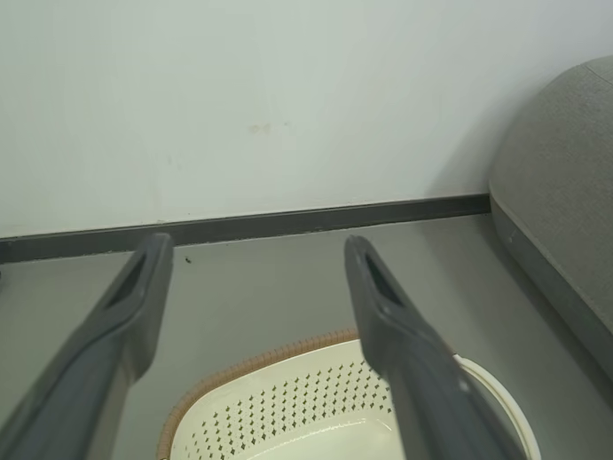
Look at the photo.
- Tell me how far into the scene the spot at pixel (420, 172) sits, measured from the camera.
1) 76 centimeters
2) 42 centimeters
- 1)
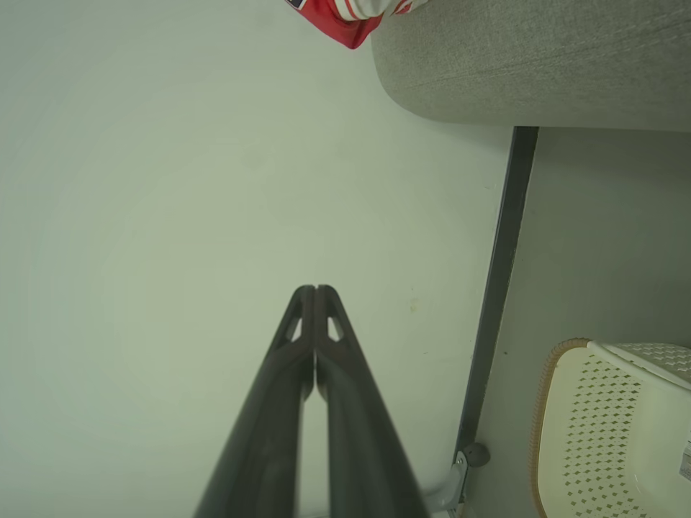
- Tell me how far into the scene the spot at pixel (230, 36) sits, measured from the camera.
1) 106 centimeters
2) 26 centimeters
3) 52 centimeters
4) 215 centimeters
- 3)
